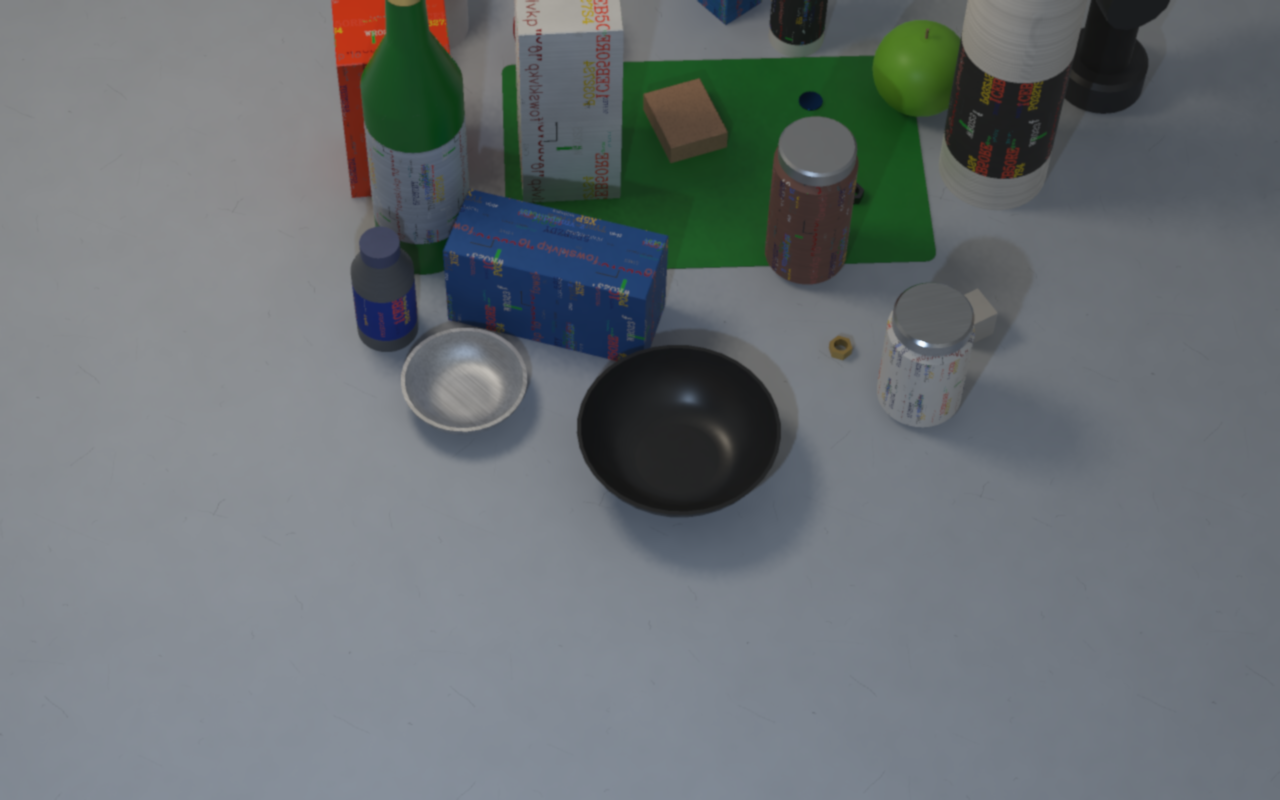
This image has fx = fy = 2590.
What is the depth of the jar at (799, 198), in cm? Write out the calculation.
True size ~ 6.3 cm
Endpoints: (770, 194), (852, 206)
Size in pixels = sqrt((852 - 770)**2 + (206 - 194)**2) = 83 px
Distance = focal length * true size / size in pixels = 2590 * 6.3 / 83 = 196.6 cm
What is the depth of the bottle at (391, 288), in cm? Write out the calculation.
True size ~ 4.6 cm
Endpoints: (353, 292), (414, 286)
Size in pixels = sqrt((414 - 353)**2 + (292 - 286)**2) = 61 px
Distance = focal length * true size / size in pixels = 2590 * 4.6 / 61 = 195.3 cm
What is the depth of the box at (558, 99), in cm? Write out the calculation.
True size ~ 8.0 cm
Endpoints: (517, 101), (621, 98)
Size in pixels = sqrt((621 - 517)**2 + (101 - 98)**2) = 104 px
Distance = focal length * true size / size in pixels = 2590 * 8.0 / 104 = 199.2 cm
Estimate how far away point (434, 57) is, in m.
1.880
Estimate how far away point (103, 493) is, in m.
1.928
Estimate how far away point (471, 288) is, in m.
1.980
